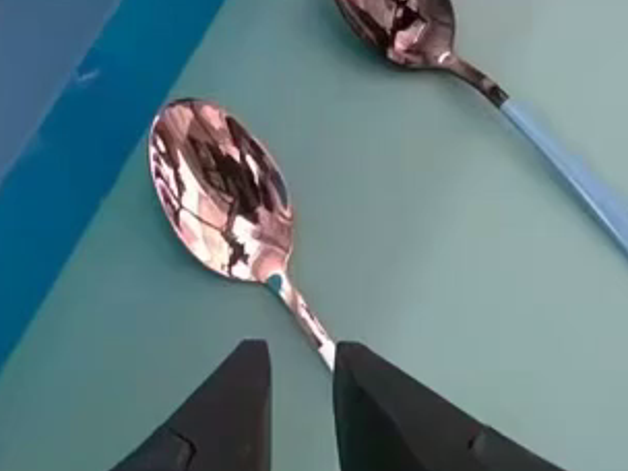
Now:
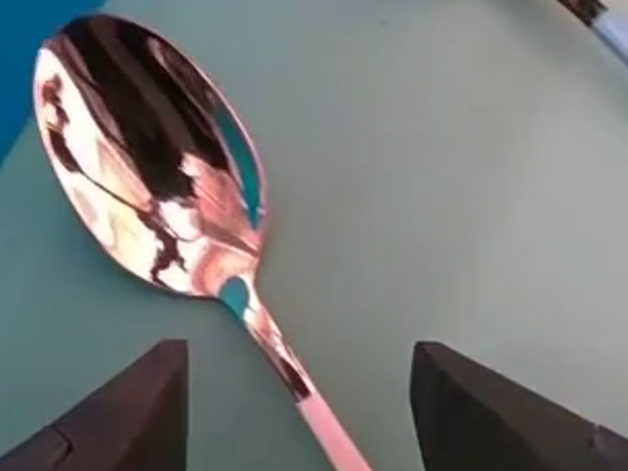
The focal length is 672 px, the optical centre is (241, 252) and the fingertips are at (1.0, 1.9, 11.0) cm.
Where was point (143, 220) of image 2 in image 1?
[223, 235]
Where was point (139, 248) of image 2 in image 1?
[220, 254]
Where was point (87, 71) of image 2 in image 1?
[186, 135]
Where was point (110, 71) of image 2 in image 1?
[200, 135]
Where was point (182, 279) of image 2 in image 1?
[245, 271]
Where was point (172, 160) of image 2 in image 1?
[239, 195]
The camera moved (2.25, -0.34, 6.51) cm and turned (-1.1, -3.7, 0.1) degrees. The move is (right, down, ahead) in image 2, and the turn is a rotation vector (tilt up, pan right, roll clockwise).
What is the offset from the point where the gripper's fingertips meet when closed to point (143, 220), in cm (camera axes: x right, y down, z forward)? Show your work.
Match in image 1: (223, 235)
Lens distortion: small
Without the rotation = (223, 235) rotated by (1.1, 3.7, -0.1) degrees = (266, 222)
Parallax in x = 266 − 143 = 123 px
Pixels from centre = 266 − 241 = 25 px
Depth = (focal length × move right − pixels from centre × move ahead) / parallax = (672 × 2.25 − 25 × 6.51) / 123 = (1512 − 162.75) / 123 = 1349.25 / 123 = 11.0 cm
Right of the camera = (x − centre x) × depth / focal length = (143 − 241) × 11.0 / 672 = -1.6 cm
Down from the camera = (y − centre y) × depth / focal length = (220 − 252) × 11.0 / 672 = -0.5 cm
From the fingertips = (right, down, depth) − fingertips = (-1.6, -0.5, 11.0) − (1.0, 1.9, 11.0) = (-2.6, -2.4, 0.0) cm
Would closing now pinch that exact spot? no
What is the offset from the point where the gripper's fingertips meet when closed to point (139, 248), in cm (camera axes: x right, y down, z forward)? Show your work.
Match in image 1: (220, 254)
Lens distortion: small
Without the rotation = (220, 254) rotated by (1.1, 3.7, -0.1) degrees = (263, 241)
Parallax in x = 263 − 139 = 124 px
Pixels from centre = 263 − 241 = 22 px
Depth = (focal length × move right − pixels from centre × move ahead) / parallax = (672 × 2.25 − 22 × 6.51) / 124 = (1512 − 143.22) / 124 = 1368.78 / 124 = 11.0 cm
Right of the camera = (x − centre x) × depth / focal length = (139 − 241) × 11.0 / 672 = -1.7 cm
Down from the camera = (y − centre y) × depth / focal length = (248 − 252) × 11.0 / 672 = -0.1 cm
From the fingertips = (right, down, depth) − fingertips = (-1.7, -0.1, 11.0) − (1.0, 1.9, 11.0) = (-2.7, -2.0, 0.0) cm
Would closing now pinch that exact spot? no
